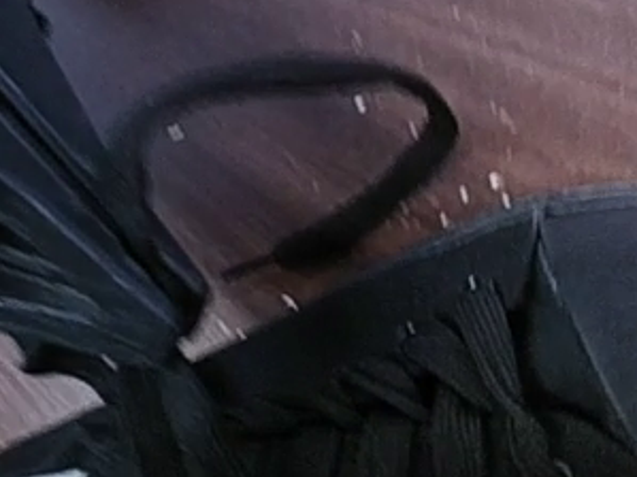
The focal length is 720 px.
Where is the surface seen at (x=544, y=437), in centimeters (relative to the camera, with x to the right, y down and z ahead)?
(4.4, 3.8, 13.1)

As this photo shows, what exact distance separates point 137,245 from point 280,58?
5.97 inches

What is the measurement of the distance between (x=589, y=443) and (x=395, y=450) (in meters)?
0.038

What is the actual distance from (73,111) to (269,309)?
11.0cm

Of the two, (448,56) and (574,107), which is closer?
(574,107)

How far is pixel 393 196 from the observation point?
219 mm

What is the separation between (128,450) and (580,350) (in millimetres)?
94

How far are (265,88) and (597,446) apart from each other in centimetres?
17.1

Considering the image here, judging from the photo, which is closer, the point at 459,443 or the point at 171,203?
the point at 459,443

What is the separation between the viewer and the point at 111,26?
30.2cm

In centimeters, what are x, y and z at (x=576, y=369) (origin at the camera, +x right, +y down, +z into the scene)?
(5.2, 2.7, 14.0)

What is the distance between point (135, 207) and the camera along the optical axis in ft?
0.396

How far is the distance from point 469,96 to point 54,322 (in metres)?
0.147

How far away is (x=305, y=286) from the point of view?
220 mm

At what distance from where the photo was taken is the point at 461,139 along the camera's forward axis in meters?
0.217

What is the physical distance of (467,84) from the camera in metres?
0.222

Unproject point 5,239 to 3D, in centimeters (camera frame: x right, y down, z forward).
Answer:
(-6.3, 0.1, 13.6)

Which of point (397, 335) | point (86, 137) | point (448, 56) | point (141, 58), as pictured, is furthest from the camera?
point (141, 58)

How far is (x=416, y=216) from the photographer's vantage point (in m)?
0.214

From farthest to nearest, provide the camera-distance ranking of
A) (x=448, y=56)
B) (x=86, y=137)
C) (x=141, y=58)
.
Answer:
1. (x=141, y=58)
2. (x=448, y=56)
3. (x=86, y=137)

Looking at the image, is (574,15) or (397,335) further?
(574,15)

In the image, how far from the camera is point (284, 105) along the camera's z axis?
248 mm

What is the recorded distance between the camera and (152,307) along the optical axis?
11.7 cm
